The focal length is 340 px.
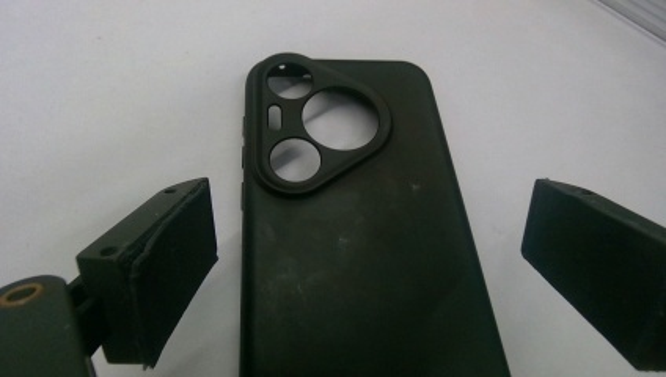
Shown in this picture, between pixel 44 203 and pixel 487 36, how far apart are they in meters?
0.207

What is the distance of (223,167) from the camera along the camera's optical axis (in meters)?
0.128

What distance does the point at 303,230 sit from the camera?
0.362 feet

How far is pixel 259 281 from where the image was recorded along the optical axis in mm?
102

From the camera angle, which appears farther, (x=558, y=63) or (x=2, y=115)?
(x=558, y=63)

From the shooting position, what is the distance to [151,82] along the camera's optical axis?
5.56 inches

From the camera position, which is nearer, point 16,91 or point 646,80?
point 16,91

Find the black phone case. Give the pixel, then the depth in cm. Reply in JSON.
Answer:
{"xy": [362, 236], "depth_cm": 11.2}

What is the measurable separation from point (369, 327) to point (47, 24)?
184 mm

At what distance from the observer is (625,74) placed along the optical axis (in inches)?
6.90

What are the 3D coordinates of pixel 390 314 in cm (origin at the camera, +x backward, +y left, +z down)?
(-10.2, -1.7, 3.8)

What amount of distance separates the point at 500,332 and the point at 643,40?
7.51 inches

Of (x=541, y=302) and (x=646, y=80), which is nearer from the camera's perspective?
(x=541, y=302)

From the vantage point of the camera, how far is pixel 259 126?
0.124 metres

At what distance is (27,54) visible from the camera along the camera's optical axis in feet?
0.462

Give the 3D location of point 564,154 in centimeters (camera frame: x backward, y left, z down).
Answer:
(-14.8, -10.1, -1.5)

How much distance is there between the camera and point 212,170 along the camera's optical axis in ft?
0.417

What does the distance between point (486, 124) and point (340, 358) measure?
0.377ft
